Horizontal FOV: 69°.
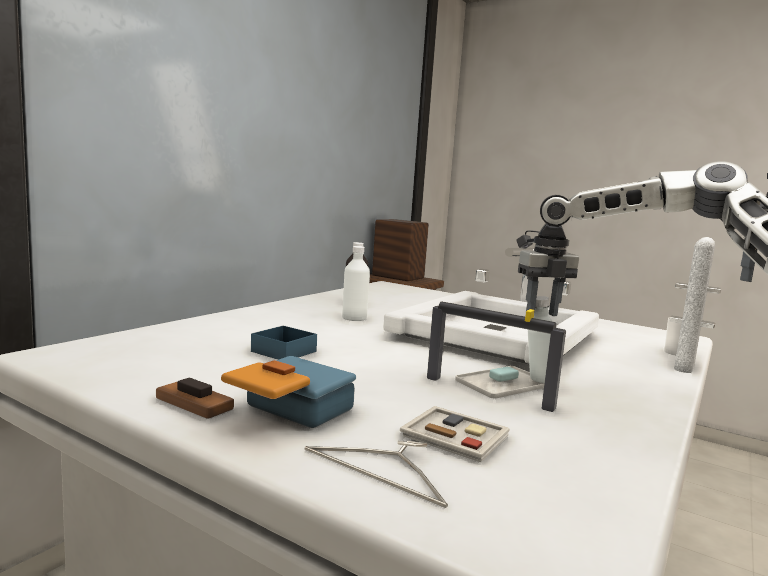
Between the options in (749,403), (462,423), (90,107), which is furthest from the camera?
(749,403)

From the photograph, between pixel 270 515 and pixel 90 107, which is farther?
pixel 90 107

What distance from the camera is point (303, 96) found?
237.3cm

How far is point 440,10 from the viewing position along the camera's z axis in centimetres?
336.6

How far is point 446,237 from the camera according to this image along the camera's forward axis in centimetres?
389.4

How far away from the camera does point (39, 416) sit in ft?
3.460

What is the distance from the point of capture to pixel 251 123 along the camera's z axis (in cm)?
215.2

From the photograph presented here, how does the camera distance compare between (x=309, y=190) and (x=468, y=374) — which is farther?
(x=309, y=190)

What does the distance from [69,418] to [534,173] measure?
121.73 inches

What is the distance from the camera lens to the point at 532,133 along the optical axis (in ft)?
11.459

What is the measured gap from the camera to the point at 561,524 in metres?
0.698

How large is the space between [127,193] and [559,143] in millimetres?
2573

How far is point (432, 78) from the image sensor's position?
134.20 inches

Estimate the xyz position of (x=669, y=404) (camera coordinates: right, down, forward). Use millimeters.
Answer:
(587, 240, 1146)

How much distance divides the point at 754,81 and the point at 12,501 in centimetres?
366.0

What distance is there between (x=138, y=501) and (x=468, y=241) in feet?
9.774

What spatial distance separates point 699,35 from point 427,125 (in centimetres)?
150.5

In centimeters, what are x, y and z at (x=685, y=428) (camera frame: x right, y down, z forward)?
(55.8, 26.0, 103.2)

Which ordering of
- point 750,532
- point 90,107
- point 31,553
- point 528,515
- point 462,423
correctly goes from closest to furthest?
point 528,515 → point 462,423 → point 90,107 → point 31,553 → point 750,532

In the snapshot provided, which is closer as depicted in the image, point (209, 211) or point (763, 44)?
point (209, 211)

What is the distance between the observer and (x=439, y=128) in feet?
11.748

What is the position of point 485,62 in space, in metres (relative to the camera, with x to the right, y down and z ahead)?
(0.656, -1.457, 3.602)

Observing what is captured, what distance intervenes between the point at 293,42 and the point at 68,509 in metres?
1.842
